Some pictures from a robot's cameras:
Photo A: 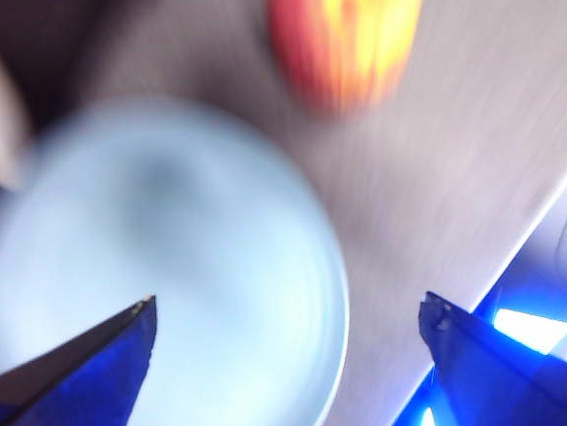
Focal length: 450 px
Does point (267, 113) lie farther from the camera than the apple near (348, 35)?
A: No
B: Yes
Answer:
B: Yes
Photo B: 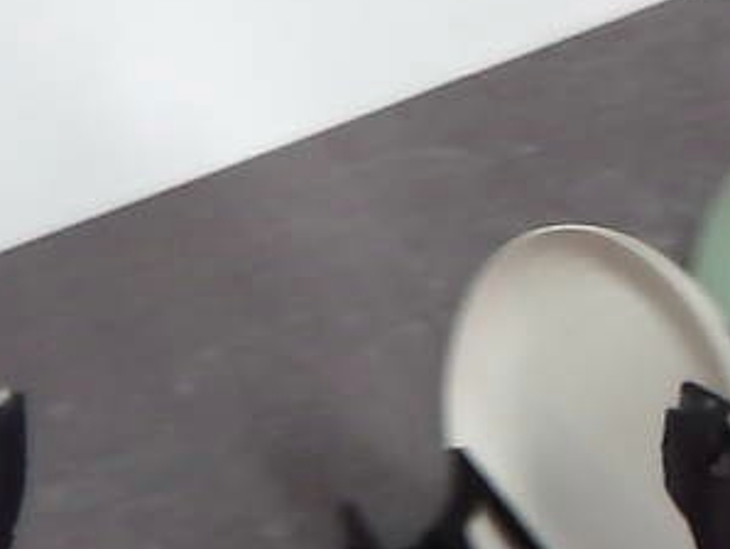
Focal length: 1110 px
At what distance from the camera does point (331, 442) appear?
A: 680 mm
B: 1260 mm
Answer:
A: 680 mm
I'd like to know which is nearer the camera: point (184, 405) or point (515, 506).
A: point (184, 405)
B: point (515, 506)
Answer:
B: point (515, 506)
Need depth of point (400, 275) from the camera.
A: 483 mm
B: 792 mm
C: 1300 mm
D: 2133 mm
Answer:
B: 792 mm
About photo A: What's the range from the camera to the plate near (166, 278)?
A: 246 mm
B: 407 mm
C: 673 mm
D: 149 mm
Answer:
A: 246 mm
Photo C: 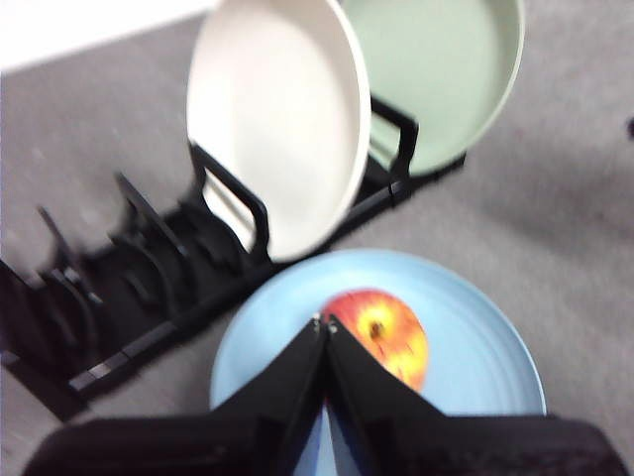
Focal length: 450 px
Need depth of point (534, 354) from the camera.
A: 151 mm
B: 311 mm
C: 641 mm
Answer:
B: 311 mm
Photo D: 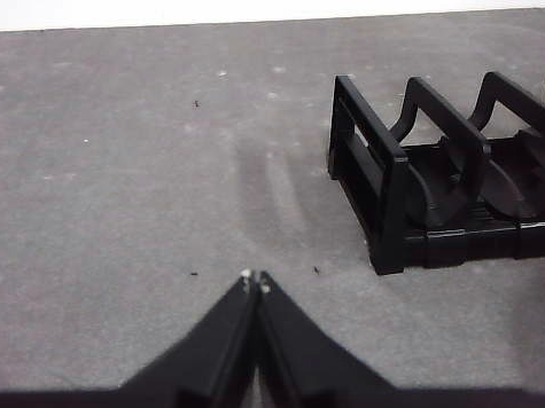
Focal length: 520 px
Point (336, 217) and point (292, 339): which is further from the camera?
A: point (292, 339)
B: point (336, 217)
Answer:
B: point (336, 217)
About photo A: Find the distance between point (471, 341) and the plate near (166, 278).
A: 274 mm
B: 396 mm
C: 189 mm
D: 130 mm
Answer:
C: 189 mm
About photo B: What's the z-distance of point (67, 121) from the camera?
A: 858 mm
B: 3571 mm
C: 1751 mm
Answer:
A: 858 mm
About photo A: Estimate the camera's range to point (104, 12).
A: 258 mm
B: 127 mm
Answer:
A: 258 mm
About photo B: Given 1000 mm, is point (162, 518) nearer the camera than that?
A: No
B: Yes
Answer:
B: Yes
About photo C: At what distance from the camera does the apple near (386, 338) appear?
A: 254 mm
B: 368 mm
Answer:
A: 254 mm
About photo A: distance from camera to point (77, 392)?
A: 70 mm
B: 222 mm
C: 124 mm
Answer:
A: 70 mm
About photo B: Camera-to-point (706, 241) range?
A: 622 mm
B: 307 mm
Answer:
A: 622 mm
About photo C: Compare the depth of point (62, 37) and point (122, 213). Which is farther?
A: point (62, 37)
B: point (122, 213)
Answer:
A: point (62, 37)
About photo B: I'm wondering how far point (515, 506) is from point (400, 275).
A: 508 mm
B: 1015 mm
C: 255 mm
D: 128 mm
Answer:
C: 255 mm
